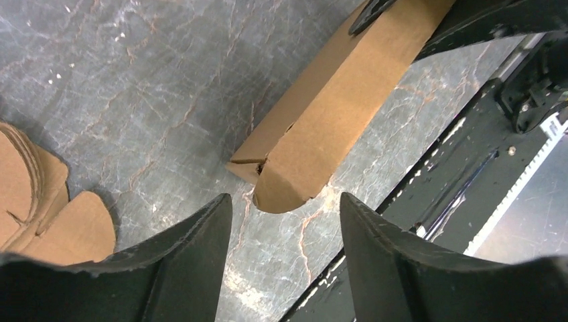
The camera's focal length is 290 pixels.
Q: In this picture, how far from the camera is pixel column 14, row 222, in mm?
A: 205 millimeters
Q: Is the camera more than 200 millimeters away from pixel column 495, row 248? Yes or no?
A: yes
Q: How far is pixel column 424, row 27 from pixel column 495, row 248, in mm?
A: 323 millimeters
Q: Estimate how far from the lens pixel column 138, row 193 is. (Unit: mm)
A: 249 millimeters
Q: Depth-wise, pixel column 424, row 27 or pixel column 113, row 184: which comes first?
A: pixel column 424, row 27
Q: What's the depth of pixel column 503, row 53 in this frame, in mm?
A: 366 millimeters
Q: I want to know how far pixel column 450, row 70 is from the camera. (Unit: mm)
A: 342 millimeters
